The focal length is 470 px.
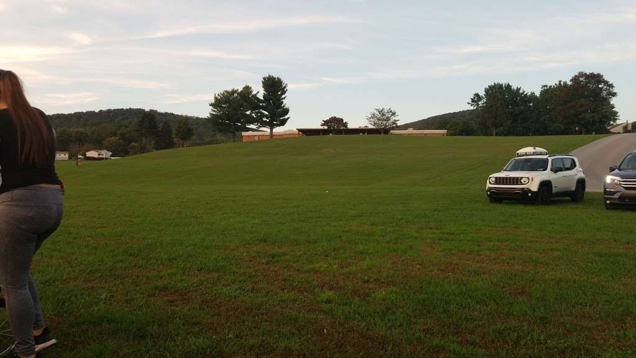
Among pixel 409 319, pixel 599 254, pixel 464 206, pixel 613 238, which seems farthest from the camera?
pixel 464 206

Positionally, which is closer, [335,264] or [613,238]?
[335,264]

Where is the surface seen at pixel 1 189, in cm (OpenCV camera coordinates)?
(-221, 8, 327)

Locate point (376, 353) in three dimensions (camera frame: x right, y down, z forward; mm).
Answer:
(468, 1393, 3723)

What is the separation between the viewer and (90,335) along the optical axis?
405cm

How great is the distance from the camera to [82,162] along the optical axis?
195 ft

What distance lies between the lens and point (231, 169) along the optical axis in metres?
41.2

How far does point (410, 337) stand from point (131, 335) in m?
2.40

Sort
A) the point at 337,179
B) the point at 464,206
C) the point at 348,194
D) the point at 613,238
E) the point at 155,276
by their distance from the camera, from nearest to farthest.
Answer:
the point at 155,276 → the point at 613,238 → the point at 464,206 → the point at 348,194 → the point at 337,179

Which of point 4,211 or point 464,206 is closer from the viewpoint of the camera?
point 4,211

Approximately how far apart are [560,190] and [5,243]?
54.2 ft

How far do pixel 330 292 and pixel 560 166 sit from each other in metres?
14.2

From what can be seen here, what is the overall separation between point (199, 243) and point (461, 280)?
14.5 feet

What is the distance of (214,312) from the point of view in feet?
15.0

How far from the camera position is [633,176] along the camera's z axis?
42.7 ft

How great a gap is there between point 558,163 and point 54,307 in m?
16.3

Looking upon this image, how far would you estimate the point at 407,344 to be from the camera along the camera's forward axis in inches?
153

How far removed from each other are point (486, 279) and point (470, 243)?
2.56 meters

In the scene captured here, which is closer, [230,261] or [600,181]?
[230,261]

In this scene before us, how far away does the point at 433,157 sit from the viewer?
43.9m

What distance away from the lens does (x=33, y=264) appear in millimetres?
6516

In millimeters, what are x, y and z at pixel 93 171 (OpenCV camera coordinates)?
(-20719, -659, 43125)

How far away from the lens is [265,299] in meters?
5.02
